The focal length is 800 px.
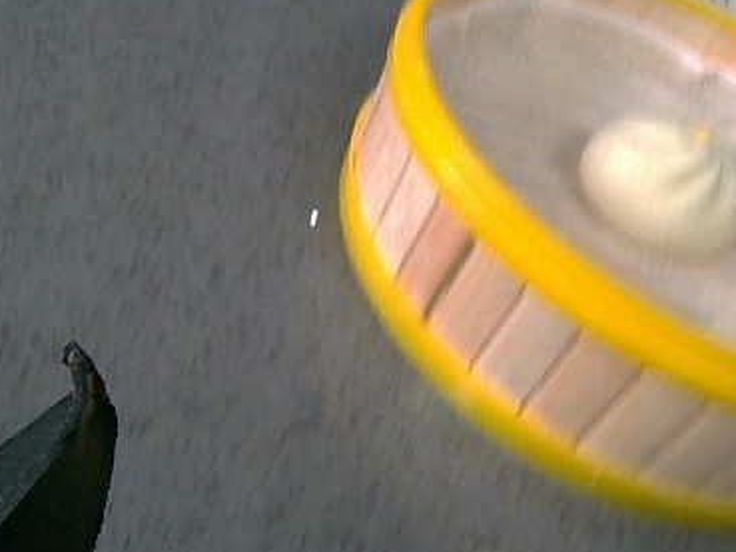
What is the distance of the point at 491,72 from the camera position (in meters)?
0.317

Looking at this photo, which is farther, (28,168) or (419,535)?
(28,168)

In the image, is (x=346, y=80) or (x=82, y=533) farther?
(x=346, y=80)

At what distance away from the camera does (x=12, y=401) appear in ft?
0.647

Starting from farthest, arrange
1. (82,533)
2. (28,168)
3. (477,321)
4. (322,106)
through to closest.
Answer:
1. (322,106)
2. (28,168)
3. (477,321)
4. (82,533)

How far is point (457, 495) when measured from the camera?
220 millimetres

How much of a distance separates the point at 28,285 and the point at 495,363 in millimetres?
132

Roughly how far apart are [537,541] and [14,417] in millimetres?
139

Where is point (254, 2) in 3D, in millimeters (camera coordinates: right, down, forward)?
(-52, -126, 363)

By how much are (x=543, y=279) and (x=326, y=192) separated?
0.360 ft

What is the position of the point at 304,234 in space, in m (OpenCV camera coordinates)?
(-0.021, -0.014, 0.269)

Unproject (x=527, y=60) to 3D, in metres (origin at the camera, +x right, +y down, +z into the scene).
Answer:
(0.067, -0.091, 0.331)

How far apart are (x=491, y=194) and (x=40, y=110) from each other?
0.531 ft

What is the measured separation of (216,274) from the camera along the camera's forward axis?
0.245 metres

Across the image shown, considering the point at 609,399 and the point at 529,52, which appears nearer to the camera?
the point at 609,399

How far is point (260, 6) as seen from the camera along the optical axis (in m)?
0.362

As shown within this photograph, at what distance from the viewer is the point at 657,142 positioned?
26.5 cm

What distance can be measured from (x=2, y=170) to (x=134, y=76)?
0.072 m

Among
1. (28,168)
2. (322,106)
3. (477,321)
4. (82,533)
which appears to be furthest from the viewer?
(322,106)

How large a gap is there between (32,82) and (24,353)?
11.9cm

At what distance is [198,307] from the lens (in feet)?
0.769

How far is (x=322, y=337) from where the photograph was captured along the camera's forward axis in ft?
0.793

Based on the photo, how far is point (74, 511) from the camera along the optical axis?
88 millimetres
